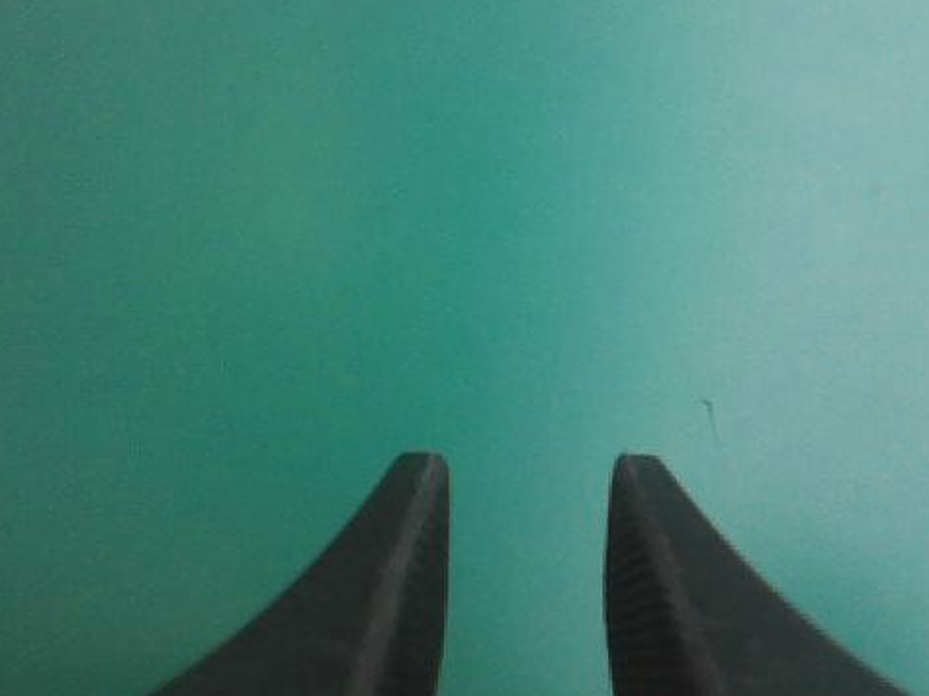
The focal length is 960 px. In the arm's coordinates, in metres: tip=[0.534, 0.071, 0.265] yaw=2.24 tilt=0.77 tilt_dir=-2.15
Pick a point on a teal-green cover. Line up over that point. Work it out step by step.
Teal-green cover: pixel (728, 163)
Where the gripper would land: (691, 587)
Gap right in the image ≈ 0.019 m
Gap up in the image ≈ 0.134 m
Image right, in the arm's axes = (cos(yaw), sin(yaw)) = (cos(2.24), sin(2.24)) = (-0.620, 0.784)
Image up, in the arm's axes = (-sin(yaw), cos(yaw)) = (-0.784, -0.620)
Move = gap right × image right + gap up × image up = 0.019 × (-0.620, 0.784) + 0.134 × (-0.784, -0.620) = (-0.117, -0.068) m
Goal = tip + move = (0.534, 0.071) + (-0.117, -0.068) = (0.417, 0.003) m
Length of the move = √((-0.117)² + (-0.068)²) = 0.135 m
Lined up to begin with (within 0.02 m)? 0.135 ≥ 0.02, so no
